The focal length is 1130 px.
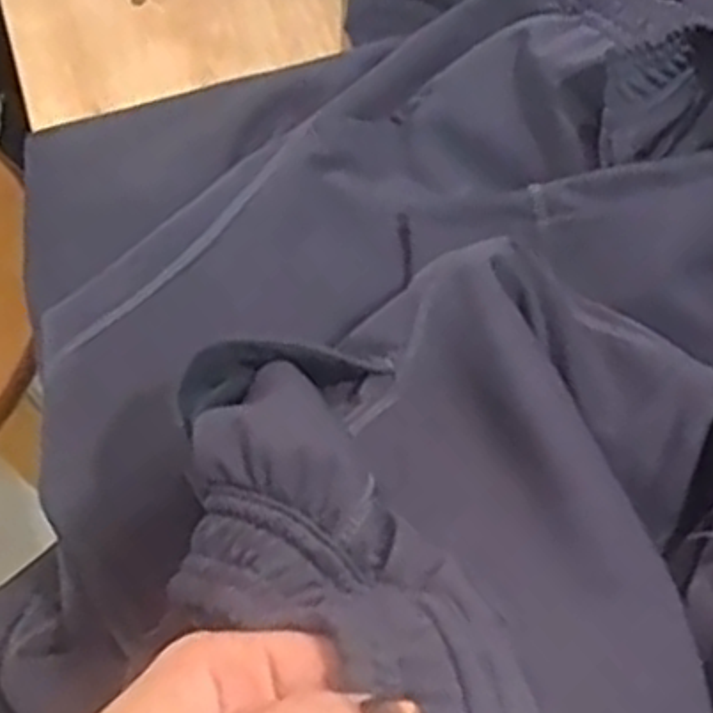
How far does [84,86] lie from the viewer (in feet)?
1.900

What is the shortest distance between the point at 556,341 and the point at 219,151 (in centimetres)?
19.3

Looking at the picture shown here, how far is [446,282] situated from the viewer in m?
0.448

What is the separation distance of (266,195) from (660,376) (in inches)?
7.68

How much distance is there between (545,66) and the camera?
514 millimetres

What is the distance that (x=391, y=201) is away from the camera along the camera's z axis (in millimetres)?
541

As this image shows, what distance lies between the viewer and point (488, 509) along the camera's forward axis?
0.402 metres

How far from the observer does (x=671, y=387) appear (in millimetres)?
446

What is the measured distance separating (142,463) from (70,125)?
0.189 metres

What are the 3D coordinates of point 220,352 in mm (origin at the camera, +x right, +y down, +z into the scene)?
(-52, -3, 444)

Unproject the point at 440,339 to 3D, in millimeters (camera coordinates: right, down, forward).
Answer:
(32, -7, 435)

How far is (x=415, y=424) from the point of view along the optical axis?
42.3 cm

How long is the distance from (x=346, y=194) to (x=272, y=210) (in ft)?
0.121

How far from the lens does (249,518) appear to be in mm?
354

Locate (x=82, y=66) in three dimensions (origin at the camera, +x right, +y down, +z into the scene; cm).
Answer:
(-14.6, -15.3, 58.5)

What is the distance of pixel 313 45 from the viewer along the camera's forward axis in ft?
1.946

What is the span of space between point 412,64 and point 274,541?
0.294 metres
